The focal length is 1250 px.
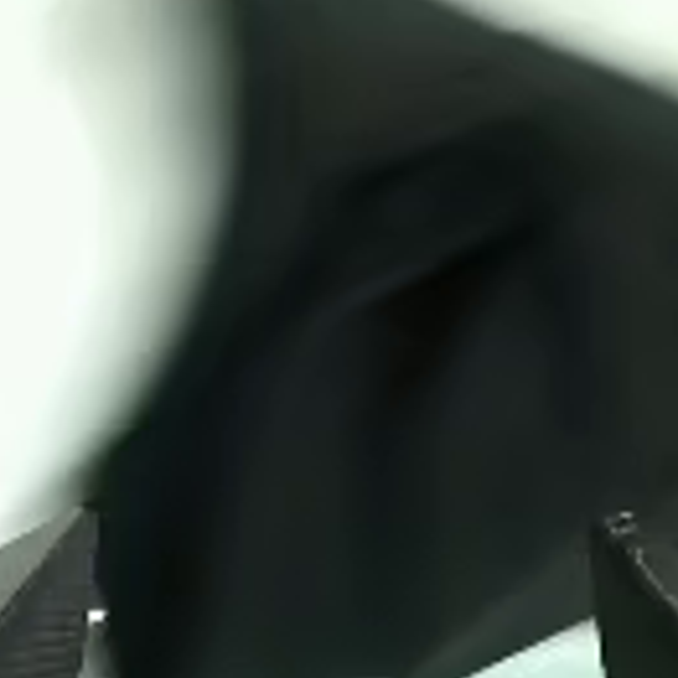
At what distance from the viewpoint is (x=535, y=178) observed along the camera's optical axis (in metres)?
0.30

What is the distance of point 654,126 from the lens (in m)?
0.32

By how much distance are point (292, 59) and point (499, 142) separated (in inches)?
2.53

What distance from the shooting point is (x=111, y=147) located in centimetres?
22.6

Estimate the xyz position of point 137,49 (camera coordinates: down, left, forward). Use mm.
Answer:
(-51, 36, 221)

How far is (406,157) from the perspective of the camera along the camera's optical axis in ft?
0.89

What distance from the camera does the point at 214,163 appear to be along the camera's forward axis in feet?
0.79

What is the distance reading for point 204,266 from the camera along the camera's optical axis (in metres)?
0.25

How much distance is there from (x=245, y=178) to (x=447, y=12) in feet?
0.19

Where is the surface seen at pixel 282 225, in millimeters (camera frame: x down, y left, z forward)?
(-23, 12, 257)

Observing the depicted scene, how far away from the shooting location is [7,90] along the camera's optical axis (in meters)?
0.21

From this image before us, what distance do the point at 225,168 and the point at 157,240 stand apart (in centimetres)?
1.9

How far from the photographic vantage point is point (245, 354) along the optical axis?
266 millimetres

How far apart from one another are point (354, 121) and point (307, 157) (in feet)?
0.04

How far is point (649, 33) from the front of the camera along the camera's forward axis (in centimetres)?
30.4

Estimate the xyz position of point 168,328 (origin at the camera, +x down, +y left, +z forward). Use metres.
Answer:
(-0.002, 0.034, 0.250)

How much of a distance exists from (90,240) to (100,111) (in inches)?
0.96
